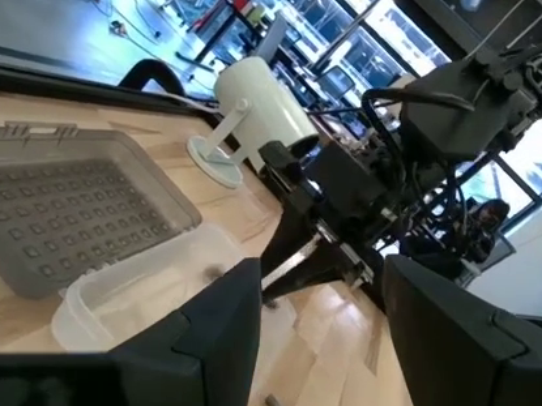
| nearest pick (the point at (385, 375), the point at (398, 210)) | the point at (398, 210) |
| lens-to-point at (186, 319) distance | 72 millimetres |
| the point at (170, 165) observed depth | 557 millimetres |
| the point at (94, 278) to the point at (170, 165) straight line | 301 millimetres |
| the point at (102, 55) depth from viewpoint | 3119 millimetres |
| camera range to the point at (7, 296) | 263 millimetres |
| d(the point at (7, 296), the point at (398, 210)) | 273 millimetres |
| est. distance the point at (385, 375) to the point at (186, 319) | 572 millimetres |
